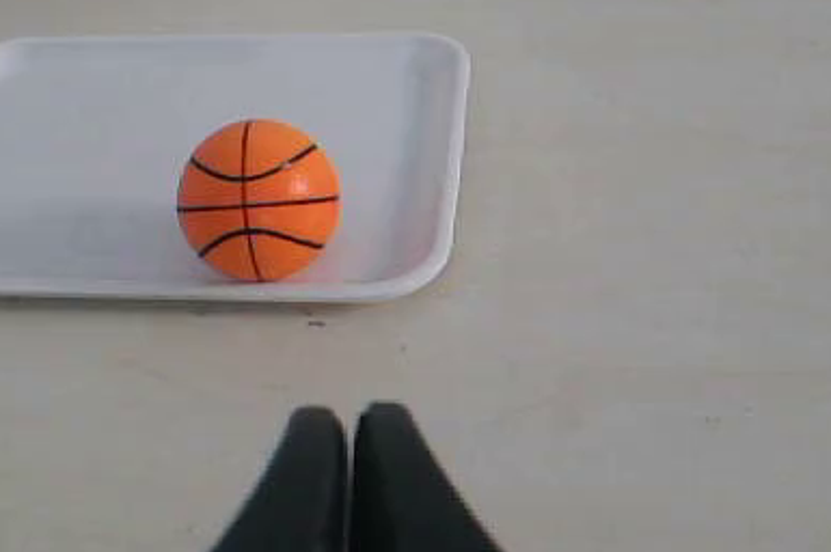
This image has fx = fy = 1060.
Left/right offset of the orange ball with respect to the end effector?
3.2 centimeters to the left.
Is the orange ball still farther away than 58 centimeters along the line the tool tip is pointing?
No.
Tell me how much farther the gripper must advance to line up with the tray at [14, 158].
36.8 centimeters.
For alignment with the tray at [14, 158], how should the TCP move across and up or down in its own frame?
15.4 centimeters to the left, then 8.2 centimeters down.
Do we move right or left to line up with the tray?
Left.
